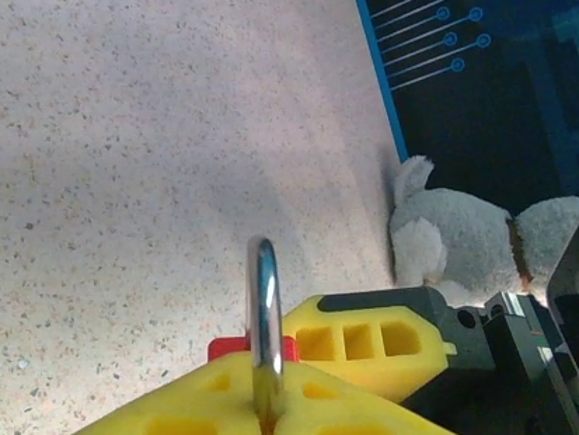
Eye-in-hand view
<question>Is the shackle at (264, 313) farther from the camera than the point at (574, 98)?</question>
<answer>No.</answer>
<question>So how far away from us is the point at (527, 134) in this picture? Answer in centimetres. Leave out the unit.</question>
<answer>70</answer>
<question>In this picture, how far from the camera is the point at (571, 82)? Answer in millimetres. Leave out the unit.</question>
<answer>672</answer>
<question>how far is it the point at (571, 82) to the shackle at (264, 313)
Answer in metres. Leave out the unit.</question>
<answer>0.72</answer>
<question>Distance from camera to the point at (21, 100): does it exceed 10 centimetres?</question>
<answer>Yes.</answer>
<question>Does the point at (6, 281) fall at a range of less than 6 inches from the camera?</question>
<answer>No.</answer>
